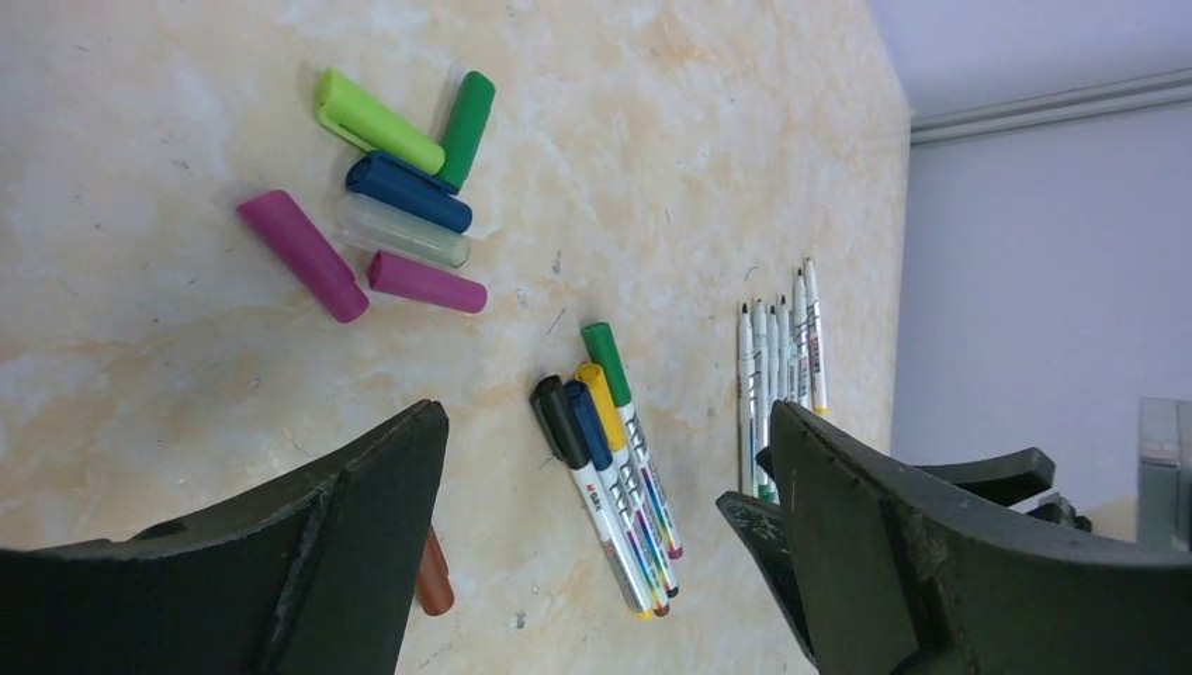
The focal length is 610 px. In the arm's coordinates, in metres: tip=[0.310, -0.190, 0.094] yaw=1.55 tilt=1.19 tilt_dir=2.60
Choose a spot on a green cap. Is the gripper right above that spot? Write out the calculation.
Green cap: pixel (598, 333)
Where the gripper would land: (411, 405)
Gap right in the picture ≈ 0.085 m
Gap up in the picture ≈ 0.028 m
Picture right, in the arm's axes = (cos(yaw), sin(yaw)) = (cos(1.55), sin(1.55)) = (0.021, 1.000)
Picture up, in the arm's axes = (-sin(yaw), cos(yaw)) = (-1.000, 0.021)
Move = gap right * picture right + gap up * picture up = 0.085 * (0.021, 1.000) + 0.028 * (-1.000, 0.021) = (-0.026, 0.086) m
New position = tip + move = (0.310, -0.190) + (-0.026, 0.086) = (0.284, -0.104) m
Length of the move = sqrt((-0.026)^2 + 0.086^2) = 0.090 m
Lined up (within 0.02 m)? 0.090 >= 0.02, so no
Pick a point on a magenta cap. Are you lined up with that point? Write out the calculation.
Magenta cap: pixel (274, 217)
Where the gripper would land: (411, 405)
Gap right in the picture ≈ -0.051 m
Gap up in the picture ≈ 0.050 m
Picture right, in the arm's axes = (cos(yaw), sin(yaw)) = (cos(1.55), sin(1.55)) = (0.021, 1.000)
Picture up, in the arm's axes = (-sin(yaw), cos(yaw)) = (-1.000, 0.021)
Move = gap right * picture right + gap up * picture up = -0.051 * (0.021, 1.000) + 0.050 * (-1.000, 0.021) = (-0.051, -0.050) m
New position = tip + move = (0.310, -0.190) + (-0.051, -0.050) = (0.259, -0.240) m
Length of the move = sqrt((-0.051)^2 + (-0.050)^2) = 0.071 m
Lined up (within 0.02 m)? 0.071 >= 0.02, so no
